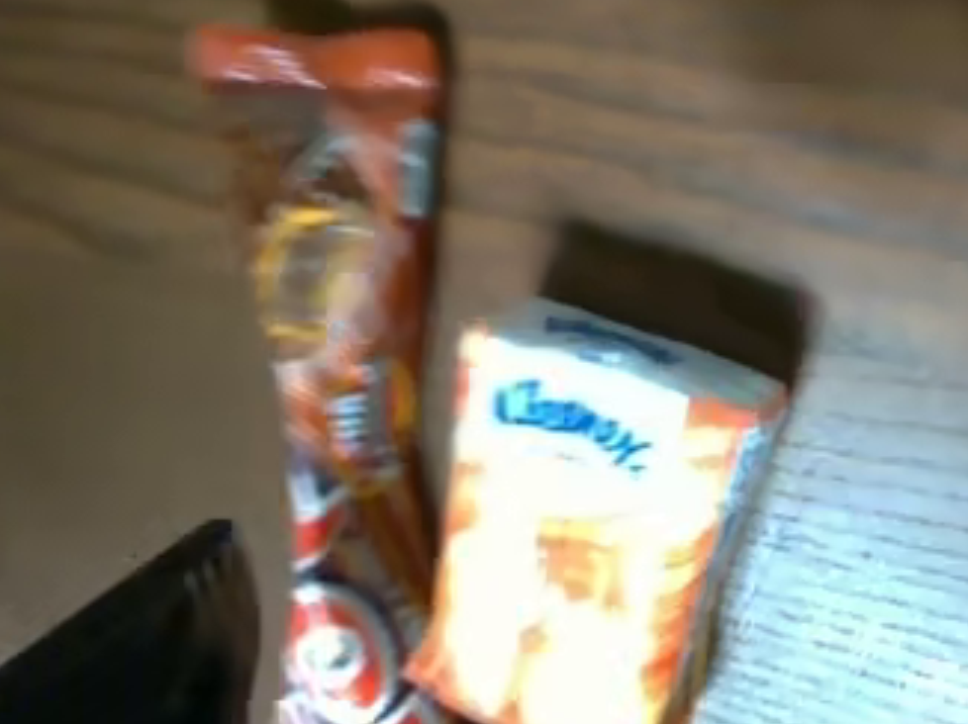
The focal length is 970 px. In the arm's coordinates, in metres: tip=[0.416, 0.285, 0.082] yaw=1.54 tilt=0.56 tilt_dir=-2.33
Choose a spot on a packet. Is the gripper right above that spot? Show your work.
Packet: at (616, 425)
Going straight down, the gripper lands at: (770, 434)
Offset right in the image ≈ -0.023 m
Offset up in the image ≈ 0.000 m
Image right, in the arm's axes = (cos(yaw), sin(yaw)) = (cos(1.54), sin(1.54)) = (0.031, 1.000)
Image up, in the arm's axes = (-sin(yaw), cos(yaw)) = (-1.000, 0.031)
Move = offset right * image right + offset up * image up = -0.023 * (0.031, 1.000) + 0.000 * (-1.000, 0.031) = (-0.001, -0.023) m
Target = tip + move = (0.416, 0.285) + (-0.001, -0.023) = (0.415, 0.262) m
Length of the move = sqrt((-0.001)^2 + (-0.023)^2) = 0.023 m
Lined up (within 0.02 m)? 0.023 >= 0.02, so no
